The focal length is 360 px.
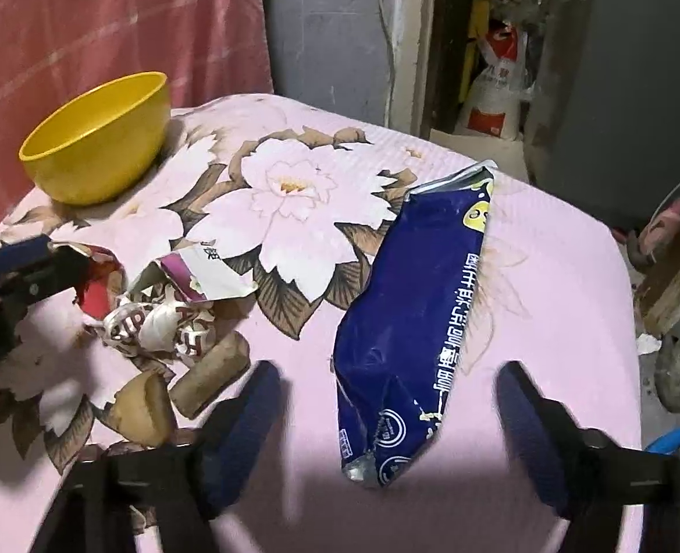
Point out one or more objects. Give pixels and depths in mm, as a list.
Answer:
- long blue snack bag (418,302): 110 mm
- grey cabinet (639,75): 535 mm
- crumpled wrapper (156,326): 134 mm

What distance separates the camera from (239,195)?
0.190 m

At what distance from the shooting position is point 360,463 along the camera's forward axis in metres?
0.098

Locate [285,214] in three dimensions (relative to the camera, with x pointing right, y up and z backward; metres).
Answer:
(-0.027, 0.030, -0.175)

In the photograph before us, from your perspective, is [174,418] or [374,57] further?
[374,57]

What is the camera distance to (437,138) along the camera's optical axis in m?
1.294

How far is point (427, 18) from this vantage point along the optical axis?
458mm

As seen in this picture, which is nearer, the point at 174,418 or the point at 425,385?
the point at 425,385

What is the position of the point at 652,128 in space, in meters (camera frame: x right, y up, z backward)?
(0.796, 0.391, -0.602)

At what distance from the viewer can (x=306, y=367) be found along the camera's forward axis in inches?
5.18

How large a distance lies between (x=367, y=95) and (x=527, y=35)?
3.339ft

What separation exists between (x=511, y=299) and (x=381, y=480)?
0.089 m

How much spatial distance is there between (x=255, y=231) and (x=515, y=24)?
4.779 ft

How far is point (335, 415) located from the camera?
0.117 m

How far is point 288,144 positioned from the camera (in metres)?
0.206

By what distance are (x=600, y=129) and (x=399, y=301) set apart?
3.111 ft

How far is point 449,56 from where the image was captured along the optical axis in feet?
3.652

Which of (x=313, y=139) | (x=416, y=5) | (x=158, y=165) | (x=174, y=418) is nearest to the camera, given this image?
(x=174, y=418)
